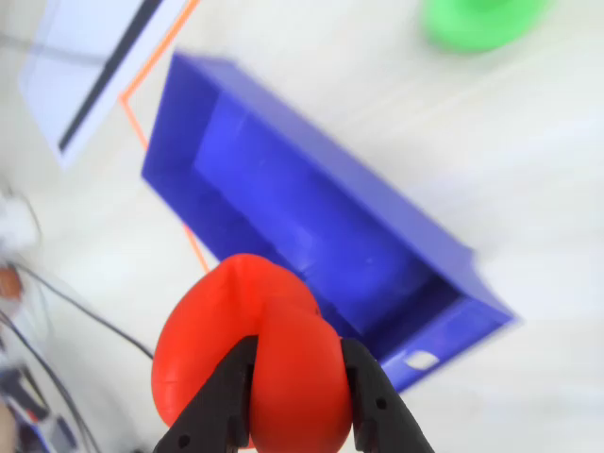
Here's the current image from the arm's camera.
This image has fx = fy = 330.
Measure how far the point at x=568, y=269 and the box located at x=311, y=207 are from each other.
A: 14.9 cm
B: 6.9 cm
A
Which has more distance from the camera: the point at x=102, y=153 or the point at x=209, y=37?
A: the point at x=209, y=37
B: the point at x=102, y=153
B
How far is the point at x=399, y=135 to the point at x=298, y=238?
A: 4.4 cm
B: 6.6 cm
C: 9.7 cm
C
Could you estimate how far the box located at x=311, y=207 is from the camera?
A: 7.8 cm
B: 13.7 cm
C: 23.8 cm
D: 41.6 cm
C
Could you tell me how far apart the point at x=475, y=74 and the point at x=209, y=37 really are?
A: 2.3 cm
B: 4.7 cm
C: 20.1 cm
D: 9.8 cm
C
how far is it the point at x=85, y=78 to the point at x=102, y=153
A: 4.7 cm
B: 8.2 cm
B
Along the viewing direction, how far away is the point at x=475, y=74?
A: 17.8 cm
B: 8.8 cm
A
